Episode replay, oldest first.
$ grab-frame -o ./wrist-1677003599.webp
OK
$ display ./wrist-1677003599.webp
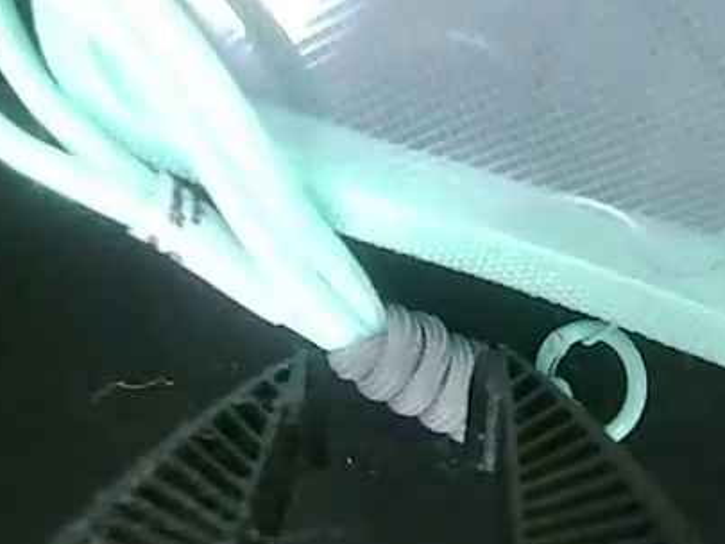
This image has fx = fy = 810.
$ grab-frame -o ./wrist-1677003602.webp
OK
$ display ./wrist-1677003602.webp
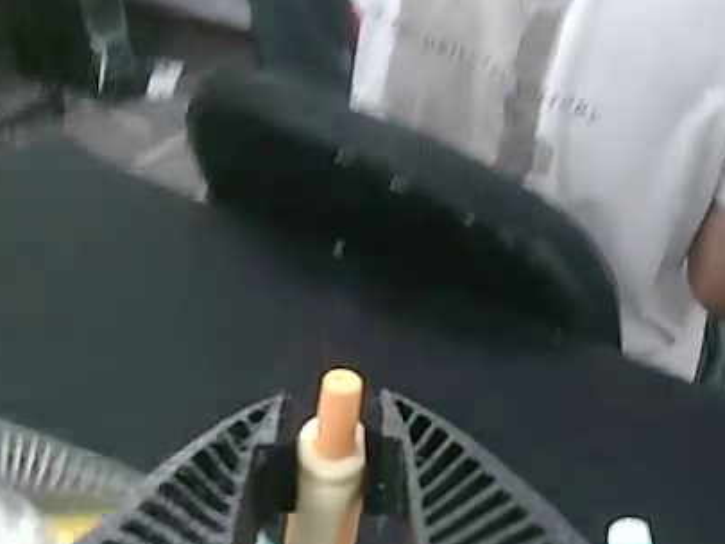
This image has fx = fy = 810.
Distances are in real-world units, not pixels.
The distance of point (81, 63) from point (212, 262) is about 217.6 cm.
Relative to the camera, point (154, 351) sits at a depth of 51.8 cm.
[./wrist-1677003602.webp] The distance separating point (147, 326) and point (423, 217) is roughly 19.4 cm.
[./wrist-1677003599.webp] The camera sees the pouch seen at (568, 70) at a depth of 13.2 cm.
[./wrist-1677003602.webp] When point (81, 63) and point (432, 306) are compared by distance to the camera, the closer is point (432, 306).
